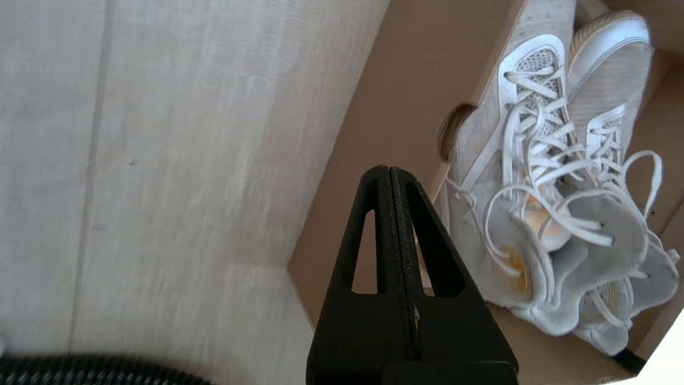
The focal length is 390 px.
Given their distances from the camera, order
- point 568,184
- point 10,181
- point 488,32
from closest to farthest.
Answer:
1. point 488,32
2. point 10,181
3. point 568,184

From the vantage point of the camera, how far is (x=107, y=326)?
0.274m

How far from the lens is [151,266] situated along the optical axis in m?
0.270

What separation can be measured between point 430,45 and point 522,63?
7.8 centimetres

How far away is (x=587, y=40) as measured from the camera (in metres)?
0.274

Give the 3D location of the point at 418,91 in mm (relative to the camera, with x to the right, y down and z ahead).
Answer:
(42, -55, 209)

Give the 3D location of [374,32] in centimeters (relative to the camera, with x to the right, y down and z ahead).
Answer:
(2.2, -11.0, 26.4)

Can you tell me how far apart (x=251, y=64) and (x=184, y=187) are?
0.301 feet

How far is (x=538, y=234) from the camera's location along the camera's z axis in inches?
10.09

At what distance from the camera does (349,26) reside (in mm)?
257

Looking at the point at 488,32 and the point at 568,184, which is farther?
the point at 568,184

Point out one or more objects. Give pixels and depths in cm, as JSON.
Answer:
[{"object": "shoes", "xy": [556, 179], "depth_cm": 27.0}]

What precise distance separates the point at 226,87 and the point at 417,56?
0.119 metres

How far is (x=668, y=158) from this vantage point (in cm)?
34.0

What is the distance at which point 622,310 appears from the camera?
0.282 m

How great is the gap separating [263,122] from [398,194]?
175mm

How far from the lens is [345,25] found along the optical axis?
25.6cm

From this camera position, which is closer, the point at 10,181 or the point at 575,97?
the point at 10,181
